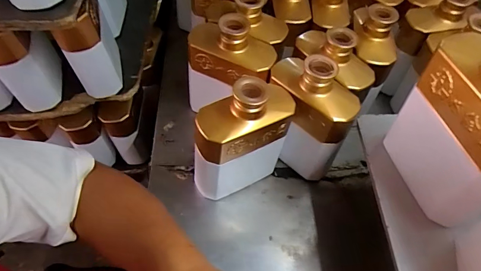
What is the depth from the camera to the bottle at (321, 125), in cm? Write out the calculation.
Opposite edges: (316, 54), (316, 180)
Physical size across the line of sight: about 16.0 cm
Apparent size = 180 - 54 = 126 px
Focal length: about 350 px
Depth = focal length * physical size / apparent size = 350 * 16.0 / 126 = 44.4 cm
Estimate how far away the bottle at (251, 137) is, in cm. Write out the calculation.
Opposite edges: (242, 76), (242, 189)
Physical size across the line of sight: about 13.4 cm
Apparent size = 189 - 76 = 113 px
Depth = focal length * physical size / apparent size = 350 * 13.4 / 113 = 41.5 cm
